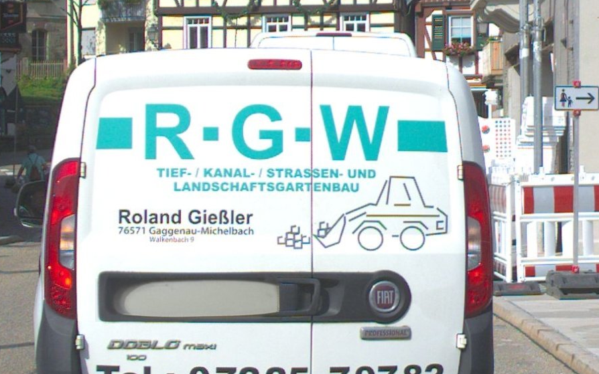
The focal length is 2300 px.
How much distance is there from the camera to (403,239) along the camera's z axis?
841 centimetres

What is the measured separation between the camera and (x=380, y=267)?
27.5 ft

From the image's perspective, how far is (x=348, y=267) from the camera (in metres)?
8.35

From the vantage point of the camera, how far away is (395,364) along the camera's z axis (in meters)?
8.42

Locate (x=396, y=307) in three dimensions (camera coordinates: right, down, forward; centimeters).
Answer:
(35, 44, 839)

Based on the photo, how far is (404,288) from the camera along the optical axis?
835cm

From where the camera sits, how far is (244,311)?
8560 millimetres

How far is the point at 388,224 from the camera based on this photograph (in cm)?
837

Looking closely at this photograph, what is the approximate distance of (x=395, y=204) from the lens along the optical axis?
8.40 meters

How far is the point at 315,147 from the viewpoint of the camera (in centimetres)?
840

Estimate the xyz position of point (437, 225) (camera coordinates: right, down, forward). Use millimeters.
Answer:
(506, 140, 8418)

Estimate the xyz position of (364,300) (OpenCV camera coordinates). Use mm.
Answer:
(239, 411, 8353)
